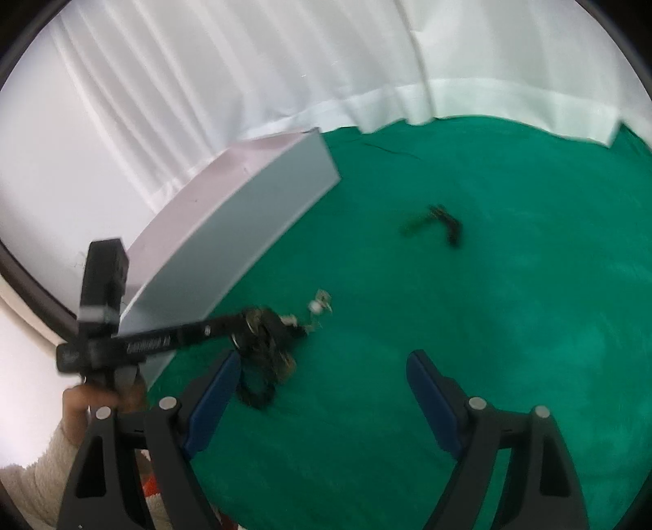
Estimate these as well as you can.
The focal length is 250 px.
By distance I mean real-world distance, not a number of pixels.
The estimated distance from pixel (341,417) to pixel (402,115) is 56.6 cm.
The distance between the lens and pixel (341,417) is 16.8 cm.
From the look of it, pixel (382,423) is 15.3 cm from the camera.
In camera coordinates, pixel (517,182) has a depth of 22.9 cm.
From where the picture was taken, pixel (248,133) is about 62.6 cm away.
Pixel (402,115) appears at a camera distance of 44.4 cm.
